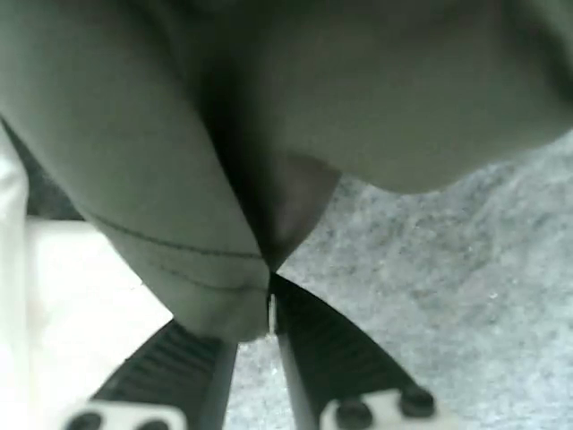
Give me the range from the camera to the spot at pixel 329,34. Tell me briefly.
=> Along the camera's viewing axis, the spot at pixel 329,34 is 9.5 cm out.
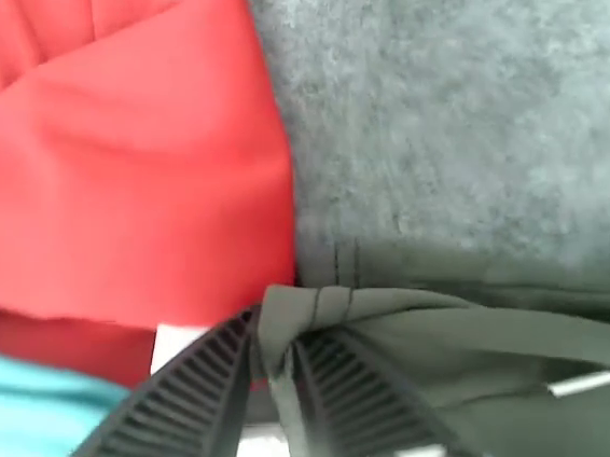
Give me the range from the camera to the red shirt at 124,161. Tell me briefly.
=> Along the camera's viewing axis, the red shirt at 124,161 is 12.8 cm out.
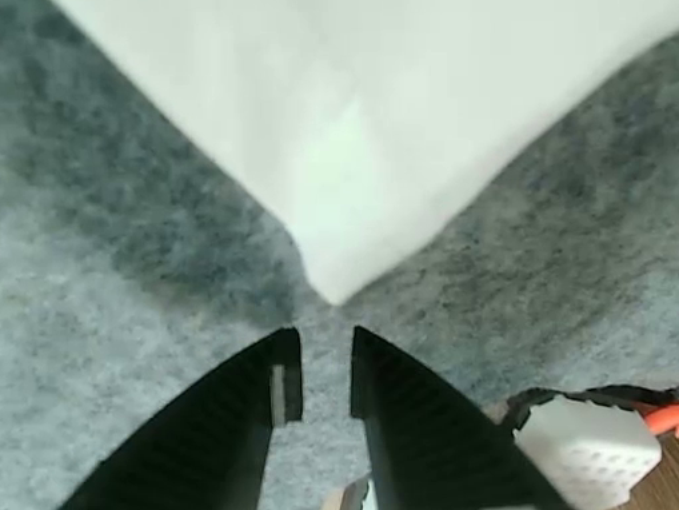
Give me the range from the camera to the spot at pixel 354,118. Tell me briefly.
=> Along the camera's viewing axis, the spot at pixel 354,118 is 8.8 cm out.
